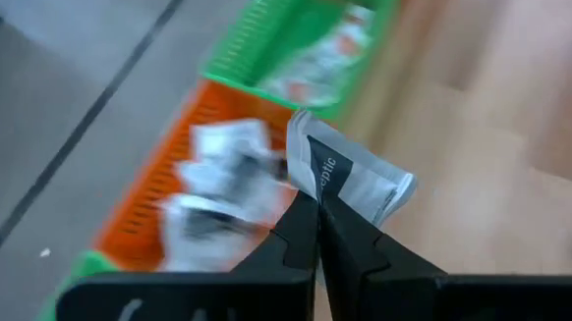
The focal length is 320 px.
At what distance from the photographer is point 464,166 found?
0.225 meters

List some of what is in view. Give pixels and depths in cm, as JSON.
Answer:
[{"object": "small white-grey packet", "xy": [348, 177], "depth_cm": 10.8}]

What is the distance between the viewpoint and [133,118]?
150.2 centimetres

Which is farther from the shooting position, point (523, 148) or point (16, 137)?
point (16, 137)

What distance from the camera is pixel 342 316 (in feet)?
0.255

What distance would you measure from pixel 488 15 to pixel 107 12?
2139 millimetres

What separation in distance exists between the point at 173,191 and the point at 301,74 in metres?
0.144

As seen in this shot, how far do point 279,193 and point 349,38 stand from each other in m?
0.153

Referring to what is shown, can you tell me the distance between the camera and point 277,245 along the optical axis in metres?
0.069

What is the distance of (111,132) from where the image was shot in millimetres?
1507

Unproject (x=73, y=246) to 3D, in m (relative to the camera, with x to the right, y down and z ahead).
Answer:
(-0.885, 0.360, 1.335)

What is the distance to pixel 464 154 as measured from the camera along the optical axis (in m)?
0.229

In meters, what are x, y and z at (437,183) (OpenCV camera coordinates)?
(0.110, 0.016, 0.227)

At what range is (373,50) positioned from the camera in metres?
0.272

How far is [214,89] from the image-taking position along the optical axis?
0.826 ft

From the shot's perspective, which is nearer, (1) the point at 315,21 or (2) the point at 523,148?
(2) the point at 523,148

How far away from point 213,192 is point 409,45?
20.7 centimetres

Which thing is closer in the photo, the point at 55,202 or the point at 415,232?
the point at 415,232
